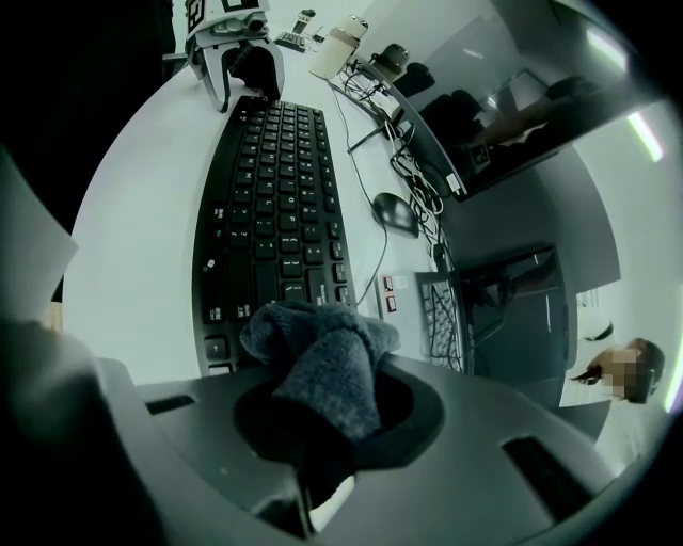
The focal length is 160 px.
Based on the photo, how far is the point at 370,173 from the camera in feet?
0.840

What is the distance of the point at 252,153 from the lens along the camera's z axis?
123 millimetres

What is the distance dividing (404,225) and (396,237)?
2.3 centimetres

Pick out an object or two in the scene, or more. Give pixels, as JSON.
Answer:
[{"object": "bunched cloth", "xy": [321, 357]}]

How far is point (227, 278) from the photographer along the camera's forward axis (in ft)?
0.319

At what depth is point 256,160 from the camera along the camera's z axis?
4.94 inches

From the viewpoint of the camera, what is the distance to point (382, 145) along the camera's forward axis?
324mm

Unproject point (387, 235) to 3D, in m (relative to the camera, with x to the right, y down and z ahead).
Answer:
(0.068, -0.053, 0.231)

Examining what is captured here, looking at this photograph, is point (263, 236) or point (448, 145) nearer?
point (263, 236)

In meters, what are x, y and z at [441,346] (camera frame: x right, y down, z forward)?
(0.165, 0.126, 0.229)

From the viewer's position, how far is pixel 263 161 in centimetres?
12.6

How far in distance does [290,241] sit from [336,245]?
1.59 inches

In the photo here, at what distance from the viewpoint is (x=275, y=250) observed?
117mm

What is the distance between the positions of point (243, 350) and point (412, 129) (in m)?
0.408

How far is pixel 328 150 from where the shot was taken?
0.552 feet

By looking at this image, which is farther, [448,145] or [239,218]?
[448,145]

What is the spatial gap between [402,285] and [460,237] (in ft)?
0.714

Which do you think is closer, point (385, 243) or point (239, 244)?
point (239, 244)
